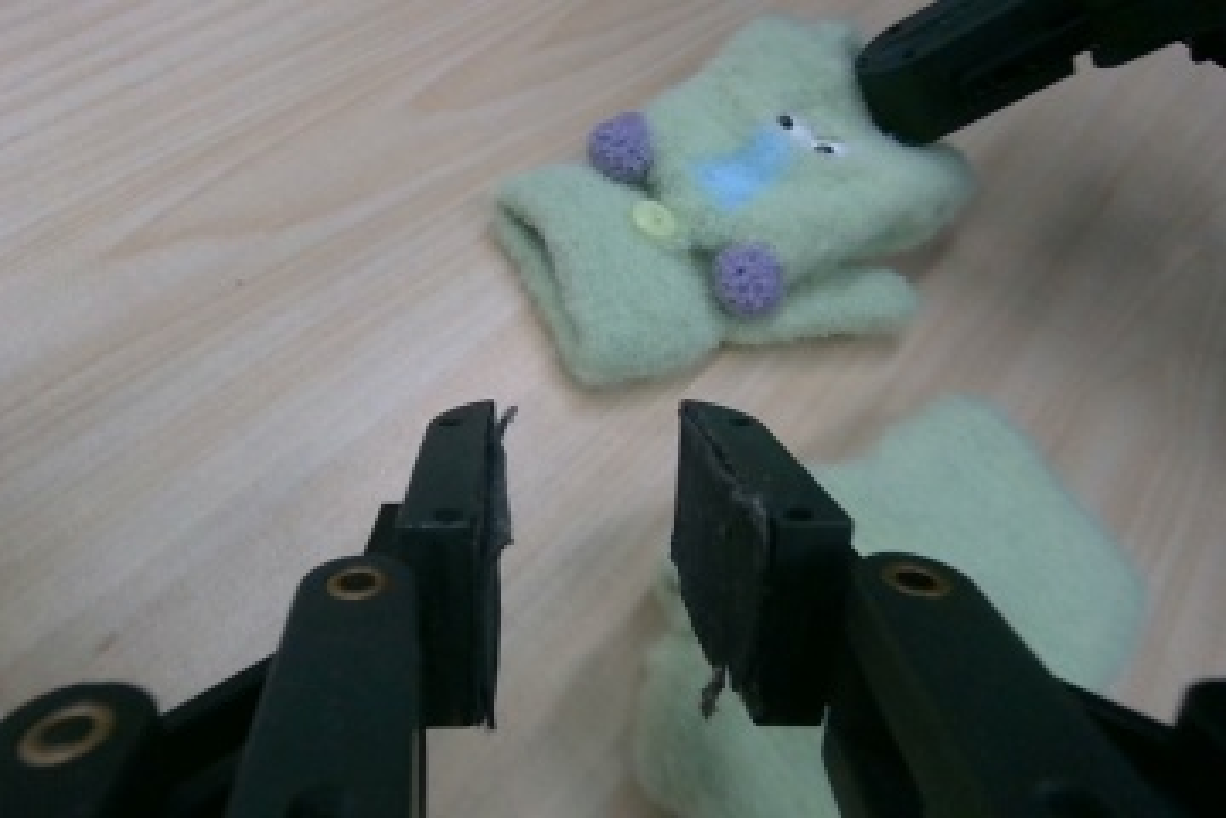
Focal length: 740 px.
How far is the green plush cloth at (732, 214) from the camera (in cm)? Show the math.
Physical size ≈ 6.8 cm
Opposite edges: (659, 100), (810, 335)
Size in pixels = √((810 - 659)² + (335 - 100)²) = 279 px
Distance from the camera = focal length × physical size / size in pixels = 740 × 6.8 / 279 = 18.0 cm
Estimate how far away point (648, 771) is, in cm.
12.8
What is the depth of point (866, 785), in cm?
6.6
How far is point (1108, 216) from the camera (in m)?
0.23
